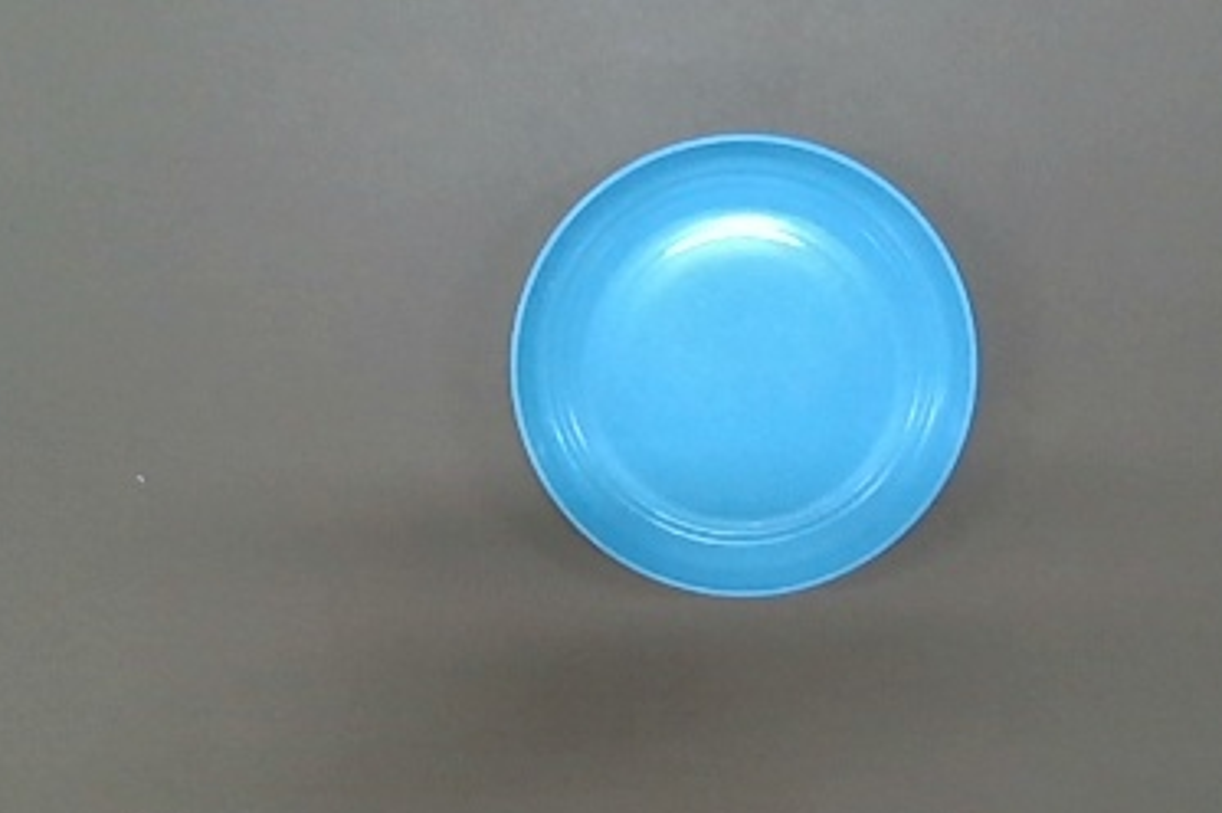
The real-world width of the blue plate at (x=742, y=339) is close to 20 centimetres.
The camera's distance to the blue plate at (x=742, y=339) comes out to 56 centimetres.
